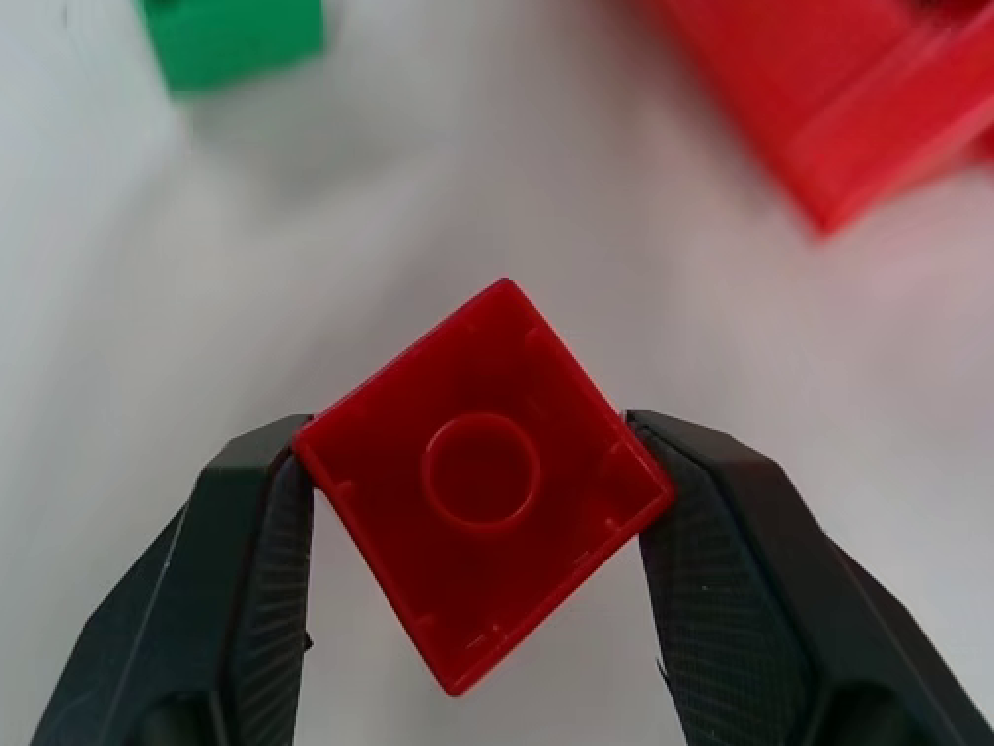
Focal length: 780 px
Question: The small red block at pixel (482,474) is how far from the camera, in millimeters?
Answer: Roughly 90 mm from the viewpoint.

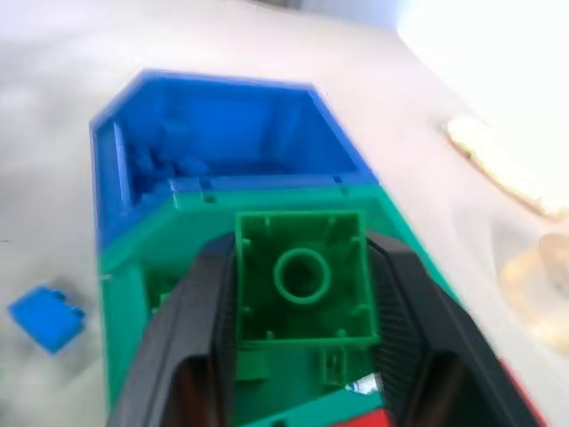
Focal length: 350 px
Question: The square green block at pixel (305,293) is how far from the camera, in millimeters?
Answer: Roughly 87 mm from the viewpoint.

